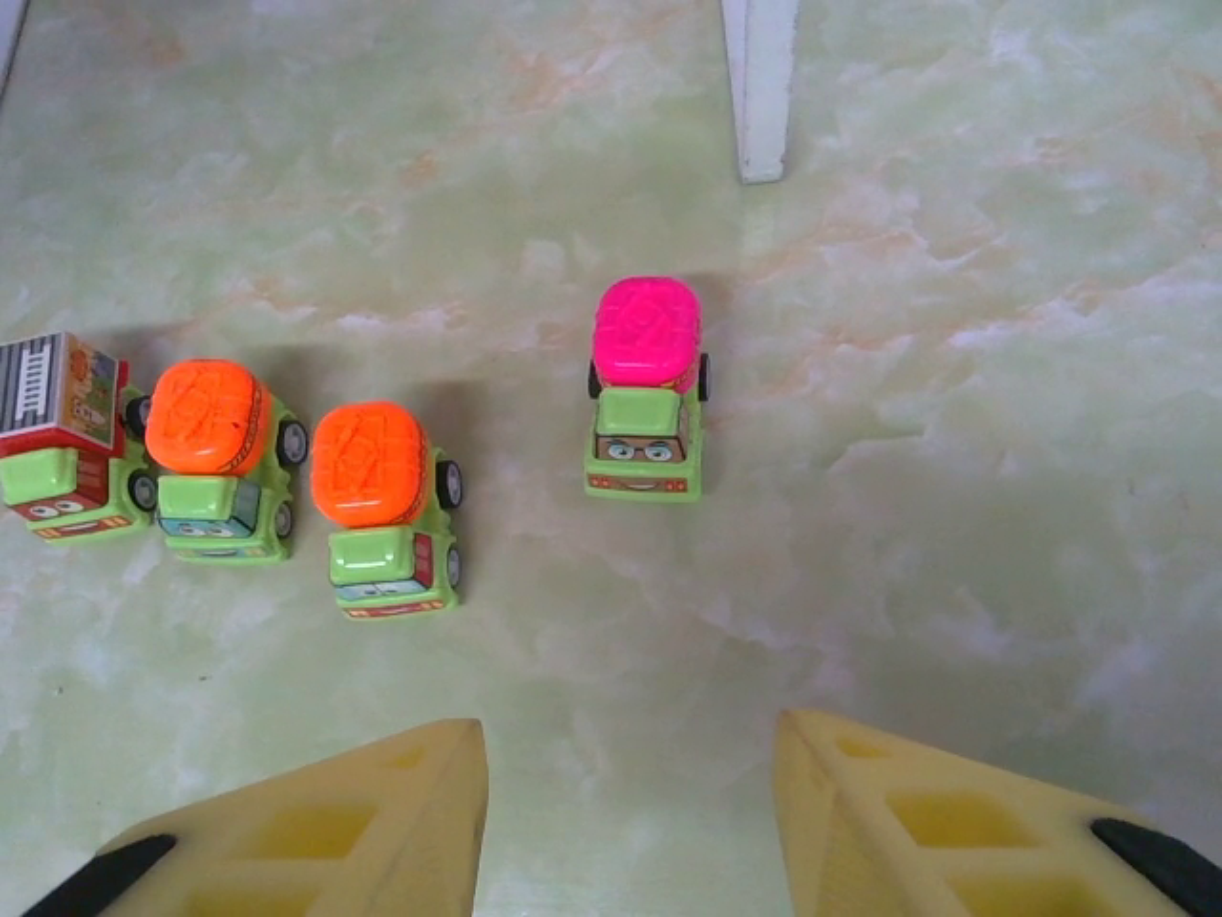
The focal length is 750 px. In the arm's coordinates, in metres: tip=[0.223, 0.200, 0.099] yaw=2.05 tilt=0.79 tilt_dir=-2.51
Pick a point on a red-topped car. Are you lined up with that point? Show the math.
Red-topped car: pixel (62, 440)
Where the gripper would land, going straight down: (688, 739)
Offset right in the picture ≈ -0.155 m
Offset up in the picture ≈ 0.075 m
Picture right, in the arm's axes = (cos(yaw), sin(yaw)) = (cos(2.05), sin(2.05)) = (-0.461, 0.887)
Picture up, in the arm's axes = (-sin(yaw), cos(yaw)) = (-0.887, -0.461)
Move = offset right × picture right + offset up × picture up = -0.155 × (-0.461, 0.887) + 0.075 × (-0.887, -0.461) = (0.005, -0.172) m
Goal = tip + move = (0.223, 0.200) + (0.005, -0.172) = (0.228, 0.028) m
Distance to move = √(0.005² + (-0.172)²) = 0.172 m
Lined up (within 0.02 m)? 0.172 ≥ 0.02, so no
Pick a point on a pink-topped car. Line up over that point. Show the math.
Pink-topped car: pixel (646, 392)
Where the gripper would land, going straight down: (688, 739)
Offset right in the picture ≈ -0.003 m
Offset up in the picture ≈ 0.076 m
Picture right, in the arm's axes = (cos(yaw), sin(yaw)) = (cos(2.05), sin(2.05)) = (-0.461, 0.887)
Picture up, in the arm's axes = (-sin(yaw), cos(yaw)) = (-0.887, -0.461)
Move = offset right × picture right + offset up × picture up = -0.003 × (-0.461, 0.887) + 0.076 × (-0.887, -0.461) = (-0.066, -0.038) m
Goal = tip + move = (0.223, 0.200) + (-0.066, -0.038) = (0.157, 0.162) m
Distance to move = √((-0.066)² + (-0.038)²) = 0.076 m
Lined up before the move (within 0.02 m)? 0.076 ≥ 0.02, so no
